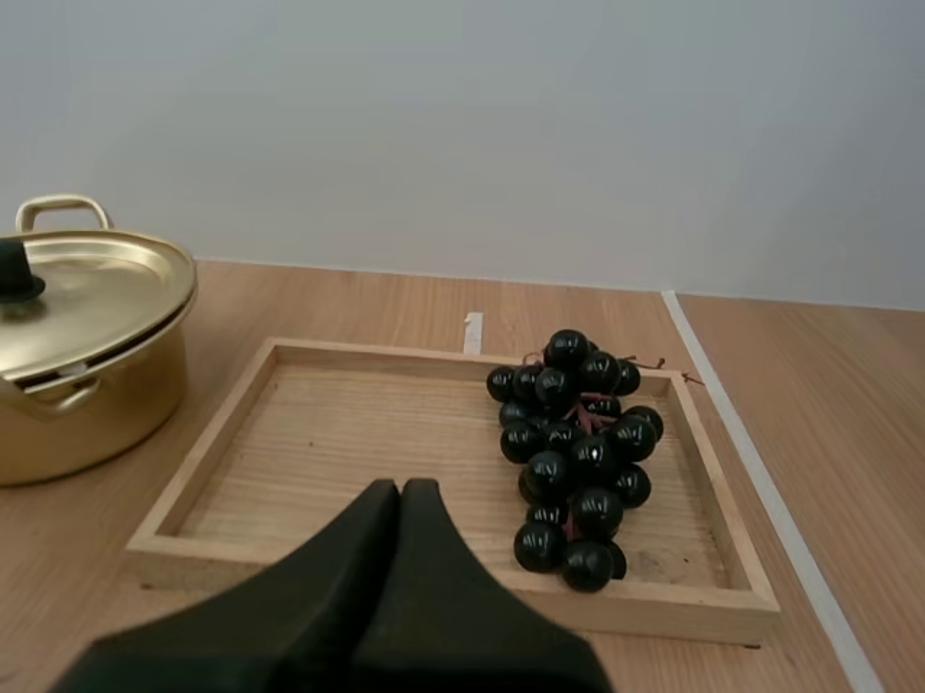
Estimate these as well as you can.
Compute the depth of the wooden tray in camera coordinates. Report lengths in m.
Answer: around 0.310 m
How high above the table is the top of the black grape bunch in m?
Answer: around 0.067 m
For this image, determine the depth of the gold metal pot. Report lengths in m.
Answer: around 0.247 m
